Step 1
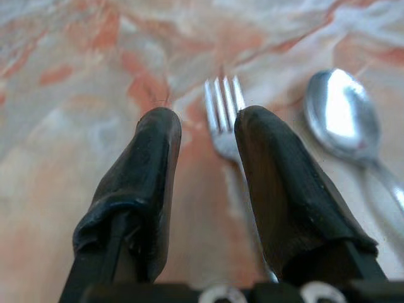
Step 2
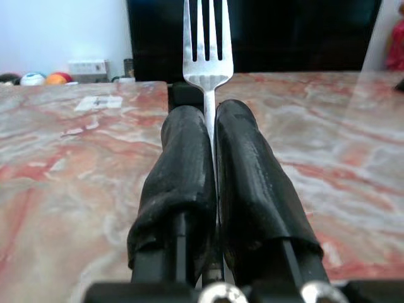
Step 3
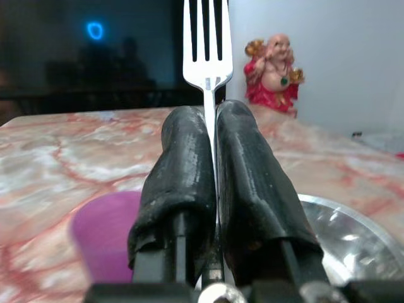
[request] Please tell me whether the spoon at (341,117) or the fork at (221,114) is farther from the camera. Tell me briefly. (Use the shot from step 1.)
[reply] The fork.
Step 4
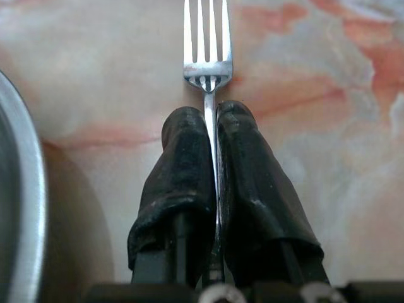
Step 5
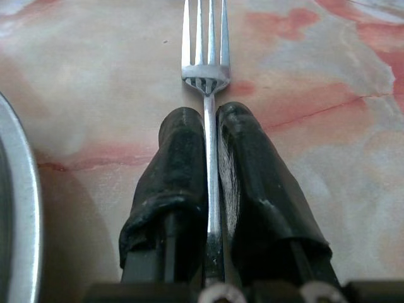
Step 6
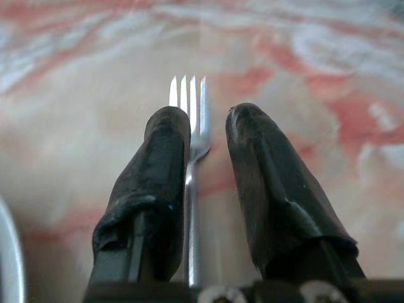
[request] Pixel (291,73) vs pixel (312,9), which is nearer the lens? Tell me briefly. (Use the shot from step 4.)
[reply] Pixel (291,73) is nearer the lens.
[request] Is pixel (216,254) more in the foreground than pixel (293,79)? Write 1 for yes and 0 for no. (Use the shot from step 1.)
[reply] 1
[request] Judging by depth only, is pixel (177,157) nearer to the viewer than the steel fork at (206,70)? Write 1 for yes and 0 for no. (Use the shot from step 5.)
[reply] 1
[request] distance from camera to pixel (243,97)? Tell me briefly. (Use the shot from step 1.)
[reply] Close to 6.6 inches.
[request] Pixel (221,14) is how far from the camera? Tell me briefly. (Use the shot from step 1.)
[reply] Around 9.3 inches.
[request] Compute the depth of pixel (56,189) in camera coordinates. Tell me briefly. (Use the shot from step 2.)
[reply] It's about 12.0 inches away.
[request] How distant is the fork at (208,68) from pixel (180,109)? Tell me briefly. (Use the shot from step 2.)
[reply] Around 1.2 inches, point to point.
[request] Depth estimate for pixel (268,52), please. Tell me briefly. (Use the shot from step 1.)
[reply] 7.8 inches or so.
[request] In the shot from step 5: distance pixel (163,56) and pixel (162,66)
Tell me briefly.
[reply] Best guess: 0.3 inches.
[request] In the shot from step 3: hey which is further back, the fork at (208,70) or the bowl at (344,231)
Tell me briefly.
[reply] The bowl is farther.
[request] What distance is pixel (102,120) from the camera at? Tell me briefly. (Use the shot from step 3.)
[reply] 31.0 inches.
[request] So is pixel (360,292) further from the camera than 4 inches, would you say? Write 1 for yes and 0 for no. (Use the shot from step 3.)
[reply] 0
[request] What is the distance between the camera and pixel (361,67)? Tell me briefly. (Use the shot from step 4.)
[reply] Depth: 5.7 inches.
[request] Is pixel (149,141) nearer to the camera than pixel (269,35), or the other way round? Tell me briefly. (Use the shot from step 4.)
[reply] Pixel (149,141), I think.
